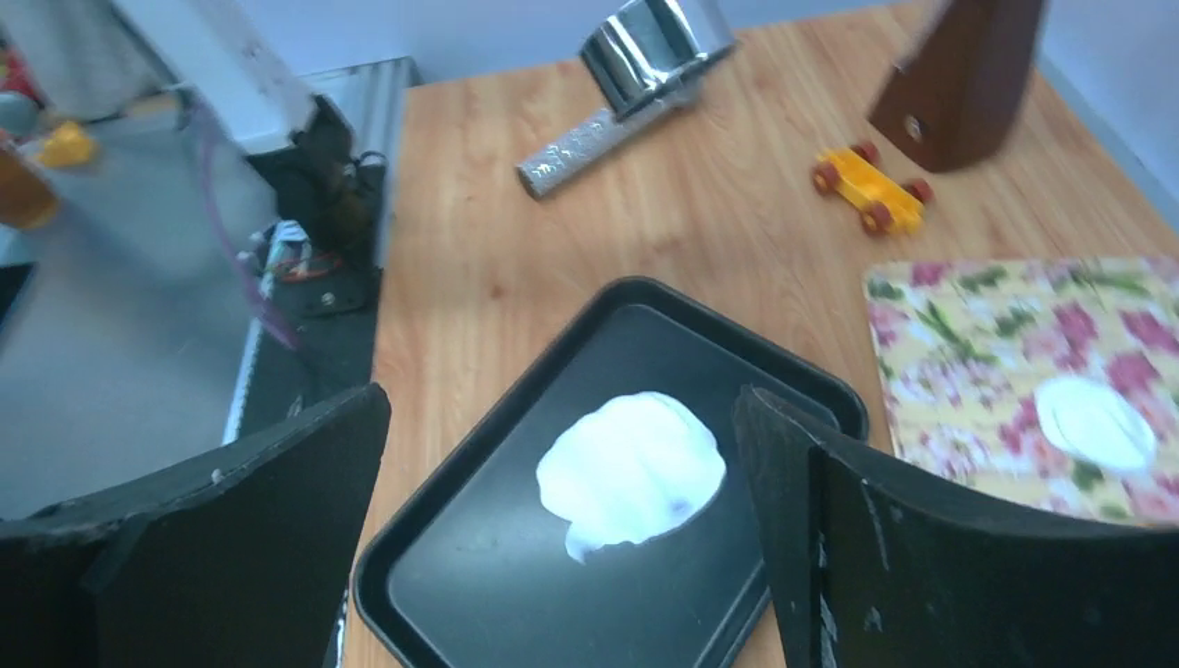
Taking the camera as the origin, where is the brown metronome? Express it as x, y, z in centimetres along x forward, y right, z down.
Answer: (52.6, 32.4, -20.1)
